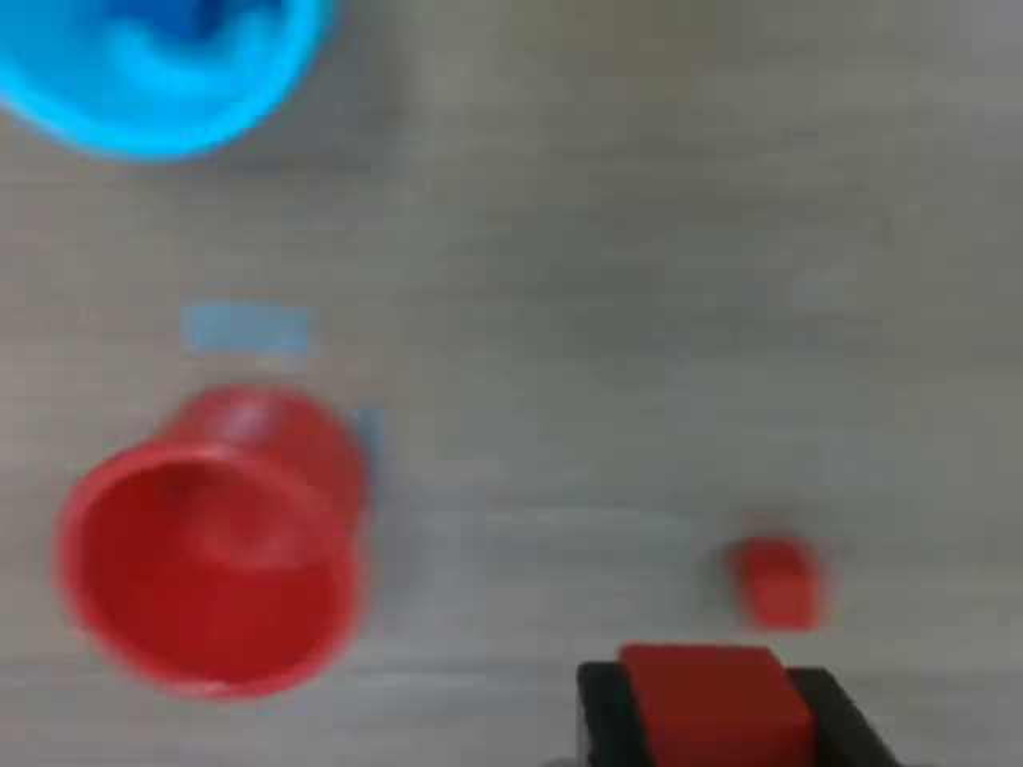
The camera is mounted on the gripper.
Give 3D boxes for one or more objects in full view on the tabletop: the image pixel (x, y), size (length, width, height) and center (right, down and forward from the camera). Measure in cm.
red cup: [218, 553]; [8.8, 8.8, 7.8]; [-9.2, 4.9, 33.7] cm

